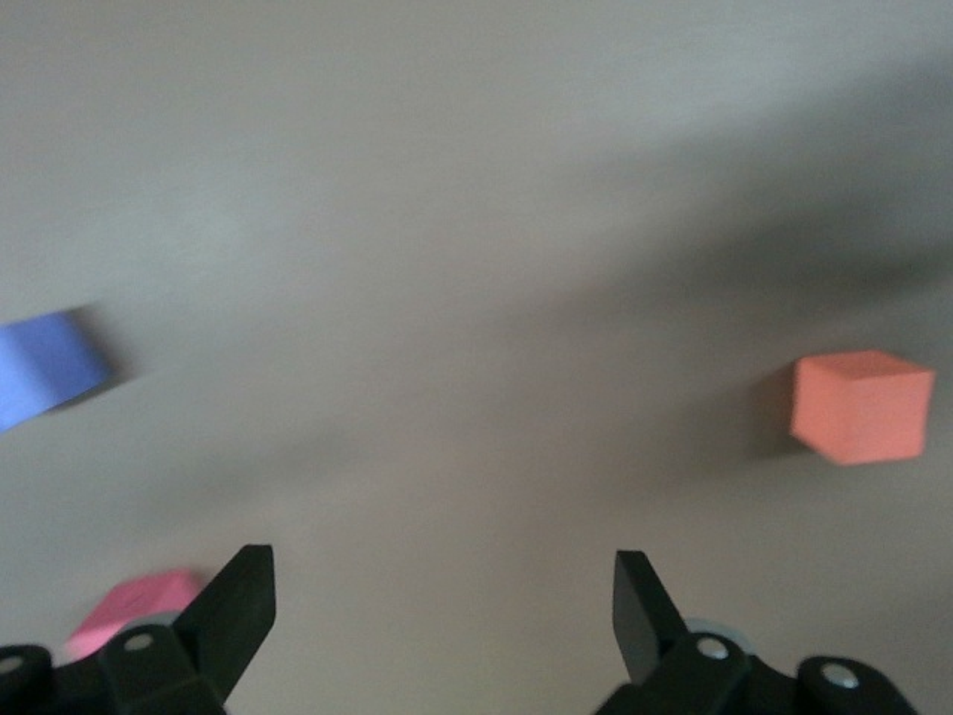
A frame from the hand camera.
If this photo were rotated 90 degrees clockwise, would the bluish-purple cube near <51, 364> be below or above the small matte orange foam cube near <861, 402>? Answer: Above
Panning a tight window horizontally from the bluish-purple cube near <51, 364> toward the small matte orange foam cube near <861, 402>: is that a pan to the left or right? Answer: Right
